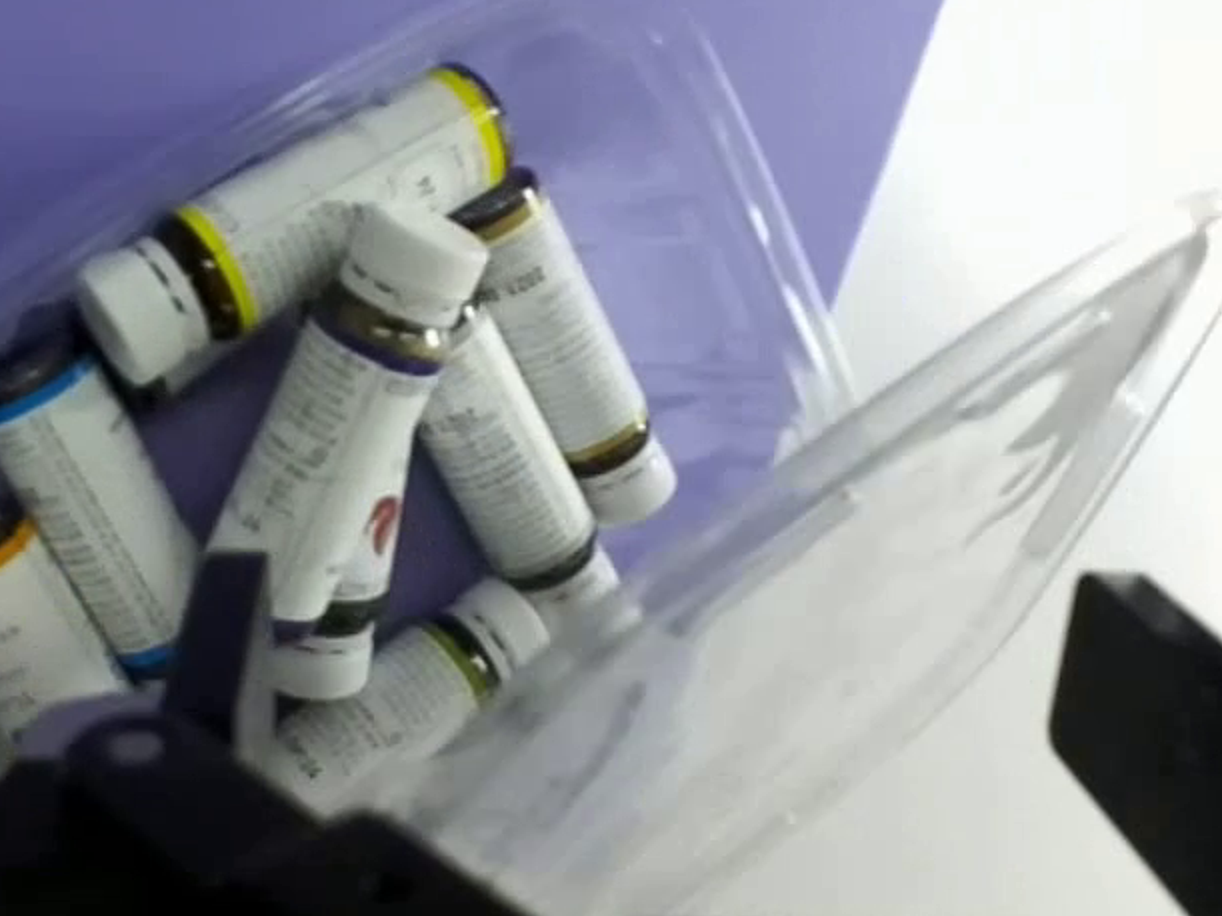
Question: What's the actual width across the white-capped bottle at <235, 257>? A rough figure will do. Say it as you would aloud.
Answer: two centimetres

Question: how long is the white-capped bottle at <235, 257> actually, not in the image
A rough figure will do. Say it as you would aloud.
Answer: eight centimetres

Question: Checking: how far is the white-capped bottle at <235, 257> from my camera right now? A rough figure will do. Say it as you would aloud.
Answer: twenty-four centimetres

